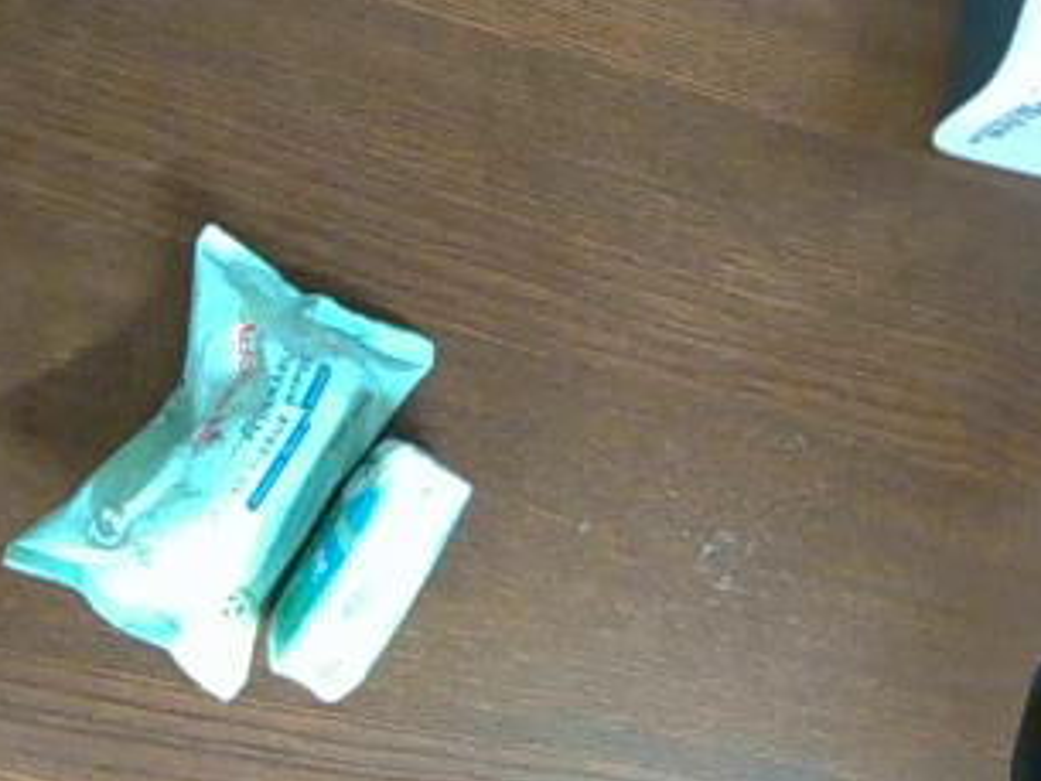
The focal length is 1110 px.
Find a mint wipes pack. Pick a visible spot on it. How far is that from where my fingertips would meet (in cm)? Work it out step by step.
Where the fingertips would meet: at (468, 731), depth ≈ 9.5 cm
Mint wipes pack: at (175, 540), depth ≈ 31.9 cm
Forward = object depth - fingertip depth = 31.9 - 9.5 = 22.4 cm
Right of the fingertips ≈ -8.7 cm
Down from the fingertips ≈ 2.4 cm
Distance = √(forward² + right² + down²) = √(22.4² + (-8.7)² + 2.4²) = 24.1 cm
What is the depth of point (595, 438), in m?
0.384
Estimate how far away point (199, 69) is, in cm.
37.3
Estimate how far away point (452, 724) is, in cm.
37.1
